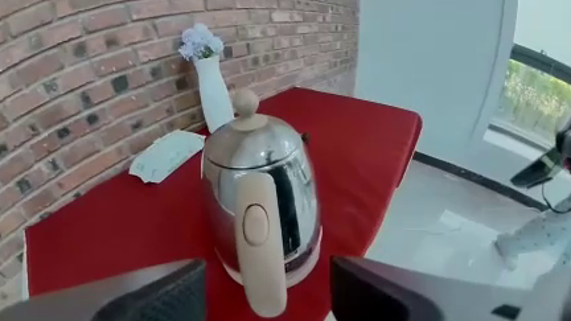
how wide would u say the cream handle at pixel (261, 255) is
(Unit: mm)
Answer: 32 mm.
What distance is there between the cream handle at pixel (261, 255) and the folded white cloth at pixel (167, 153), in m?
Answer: 0.444 m.
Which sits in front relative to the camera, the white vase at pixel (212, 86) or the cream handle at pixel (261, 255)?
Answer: The cream handle.
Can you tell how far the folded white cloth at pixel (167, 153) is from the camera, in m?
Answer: 0.487 m.
